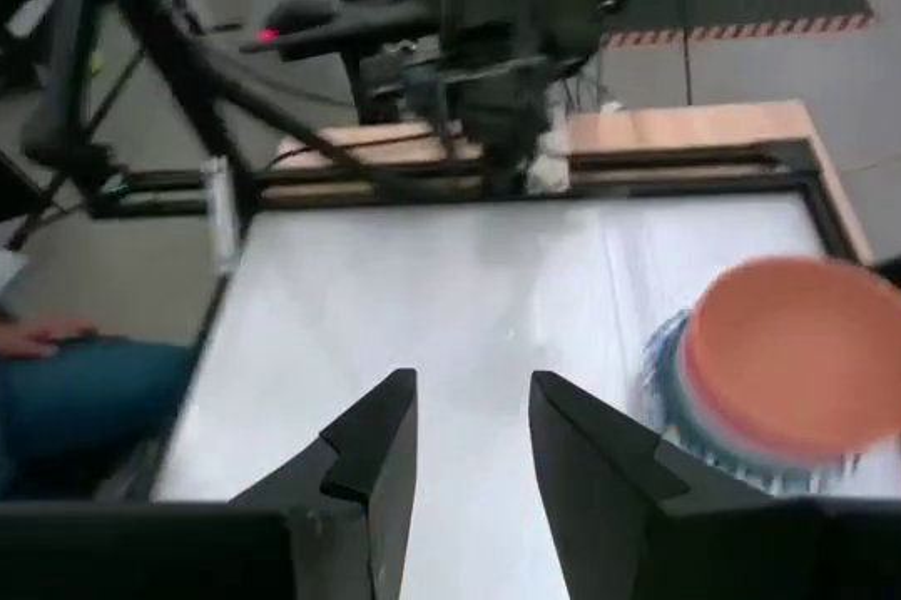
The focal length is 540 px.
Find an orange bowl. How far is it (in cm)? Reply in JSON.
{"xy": [811, 341], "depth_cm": 43.3}
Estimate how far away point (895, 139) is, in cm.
165.0
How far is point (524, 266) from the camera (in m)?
0.653
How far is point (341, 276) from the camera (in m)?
0.689
